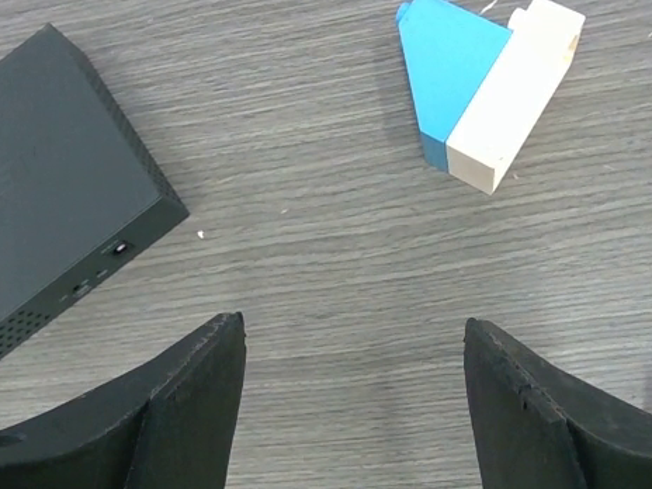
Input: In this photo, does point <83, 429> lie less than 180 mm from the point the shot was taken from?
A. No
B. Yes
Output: B
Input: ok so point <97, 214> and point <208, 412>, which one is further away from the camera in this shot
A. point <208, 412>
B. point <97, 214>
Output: B
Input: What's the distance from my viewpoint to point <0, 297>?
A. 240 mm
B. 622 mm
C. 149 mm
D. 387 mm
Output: A
